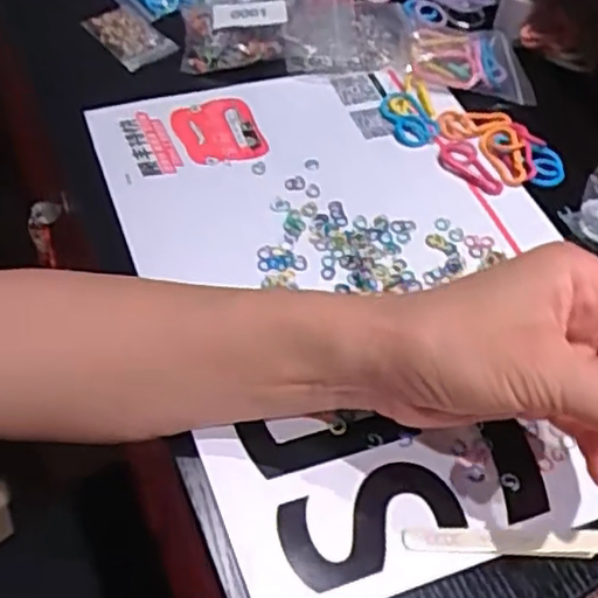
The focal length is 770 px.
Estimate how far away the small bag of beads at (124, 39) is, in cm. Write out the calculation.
Edge pixels: (81, 23), (179, 48)
Physical size ≈ 7.2 cm
Apparent size = √((179 − 81)² + (48 − 23)²) = 101 px
Depth = focal length × physical size ÷ apparent size = 770 × 7.2 ÷ 101 = 54.9 cm
